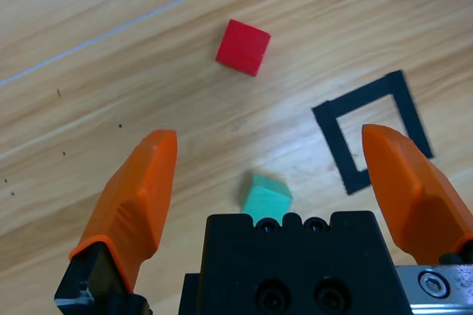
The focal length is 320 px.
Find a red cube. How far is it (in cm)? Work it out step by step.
Pixel: (242, 47)
Edge pixels: (232, 69), (249, 25)
Apparent size = √((249 - 232)² + (69 - 25)²) = 47 px
Real size ≈ 4.1 cm
Depth = focal length × real size / apparent size = 320 × 4.1 / 47 = 27.9 cm
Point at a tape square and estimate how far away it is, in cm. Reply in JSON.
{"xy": [362, 95], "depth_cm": 33.5}
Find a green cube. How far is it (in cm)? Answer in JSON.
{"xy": [266, 197], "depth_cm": 30.2}
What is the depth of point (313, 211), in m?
0.347
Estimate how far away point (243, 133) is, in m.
0.337
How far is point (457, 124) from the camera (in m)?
0.340
